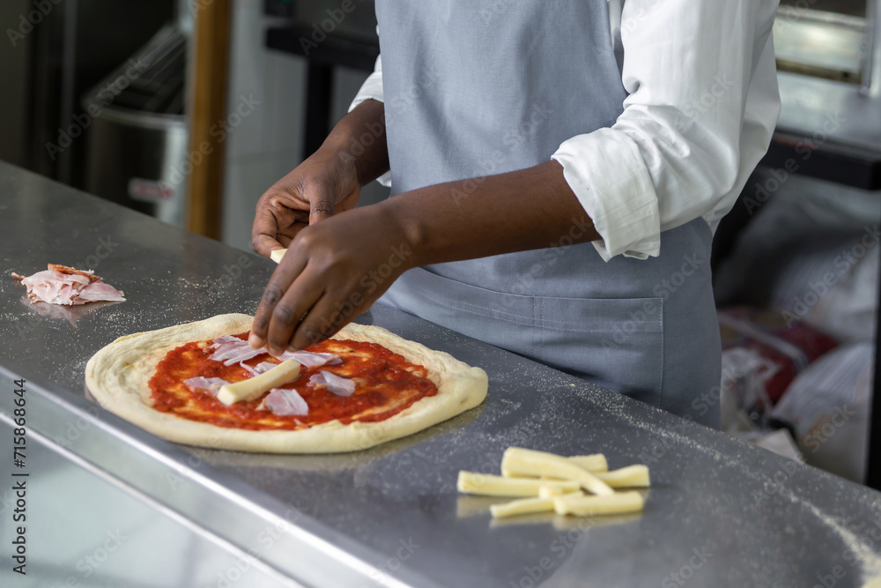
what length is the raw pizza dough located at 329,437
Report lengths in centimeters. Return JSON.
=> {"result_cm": 31.1}
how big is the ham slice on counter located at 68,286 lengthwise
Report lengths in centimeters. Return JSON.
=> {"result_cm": 10.0}
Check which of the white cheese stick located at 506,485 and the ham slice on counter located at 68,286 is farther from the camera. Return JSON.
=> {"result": "ham slice on counter"}
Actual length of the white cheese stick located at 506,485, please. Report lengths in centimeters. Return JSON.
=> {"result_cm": 8.7}
